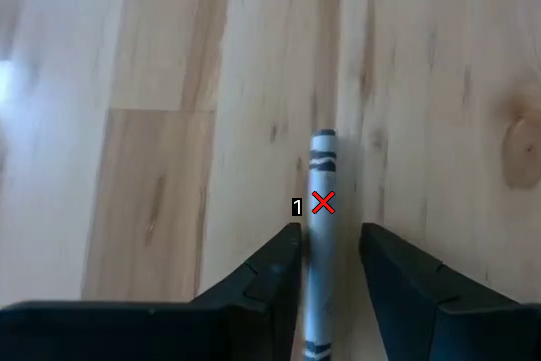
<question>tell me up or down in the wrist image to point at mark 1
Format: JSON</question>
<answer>{"value": "up"}</answer>
